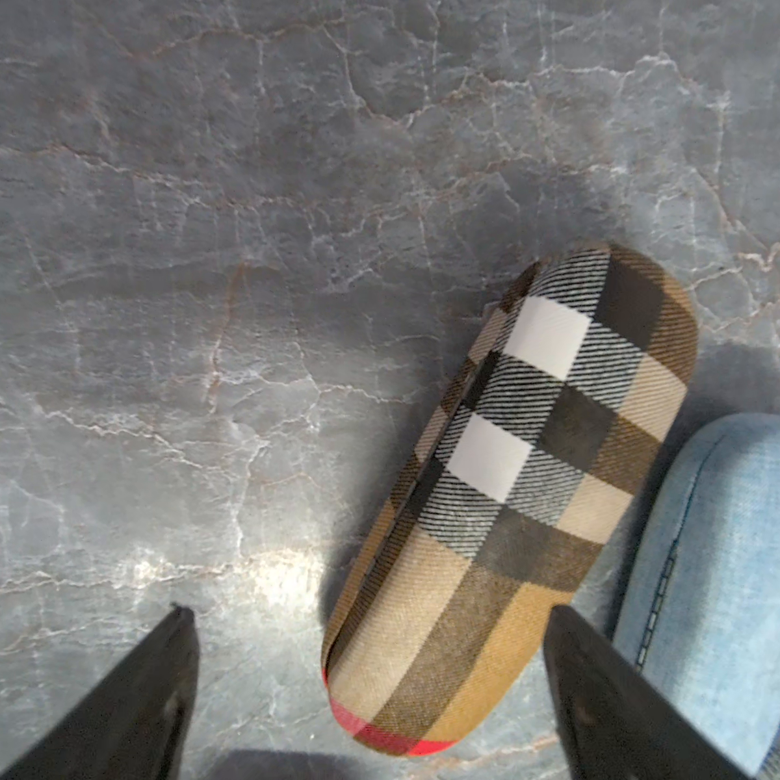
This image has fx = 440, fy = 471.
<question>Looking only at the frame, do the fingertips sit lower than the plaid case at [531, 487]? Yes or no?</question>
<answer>yes</answer>
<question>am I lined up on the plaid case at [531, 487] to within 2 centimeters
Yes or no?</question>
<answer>no</answer>
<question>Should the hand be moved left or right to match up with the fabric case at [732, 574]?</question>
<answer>right</answer>
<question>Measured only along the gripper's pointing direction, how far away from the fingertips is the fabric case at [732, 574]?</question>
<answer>3.3 centimeters</answer>
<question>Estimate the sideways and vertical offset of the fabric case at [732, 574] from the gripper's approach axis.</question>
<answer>11.4 centimeters right, 2.2 centimeters down</answer>
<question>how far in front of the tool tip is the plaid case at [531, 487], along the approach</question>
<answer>2.8 centimeters</answer>
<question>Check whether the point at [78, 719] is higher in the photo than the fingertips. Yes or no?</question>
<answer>no</answer>
